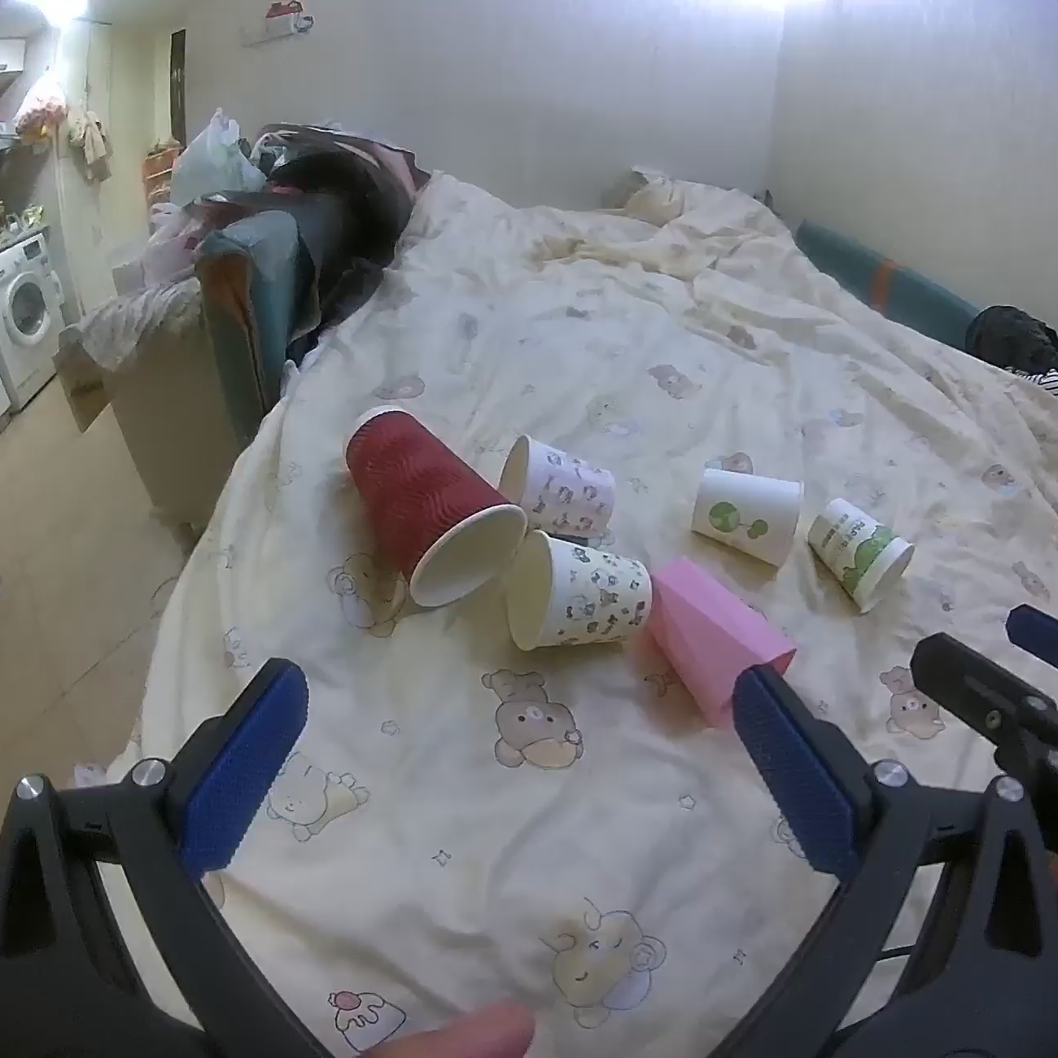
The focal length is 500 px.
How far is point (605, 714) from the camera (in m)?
0.274
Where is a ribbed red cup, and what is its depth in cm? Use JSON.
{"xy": [440, 523], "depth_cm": 27.9}
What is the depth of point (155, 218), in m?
0.627
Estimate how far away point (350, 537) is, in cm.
32.6
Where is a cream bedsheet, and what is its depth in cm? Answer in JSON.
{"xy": [413, 876], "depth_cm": 18.3}
